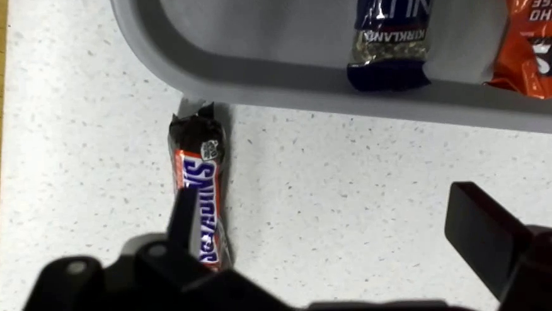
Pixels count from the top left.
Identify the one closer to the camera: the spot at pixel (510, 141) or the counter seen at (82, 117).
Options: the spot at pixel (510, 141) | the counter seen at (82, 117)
the counter seen at (82, 117)
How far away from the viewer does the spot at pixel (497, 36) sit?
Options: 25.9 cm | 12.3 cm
25.9 cm
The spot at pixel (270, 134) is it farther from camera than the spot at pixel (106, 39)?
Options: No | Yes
Yes
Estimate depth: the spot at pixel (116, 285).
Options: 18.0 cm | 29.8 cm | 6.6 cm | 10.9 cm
10.9 cm
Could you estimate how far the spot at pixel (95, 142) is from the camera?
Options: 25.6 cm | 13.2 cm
25.6 cm
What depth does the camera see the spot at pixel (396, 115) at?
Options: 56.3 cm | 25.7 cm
25.7 cm
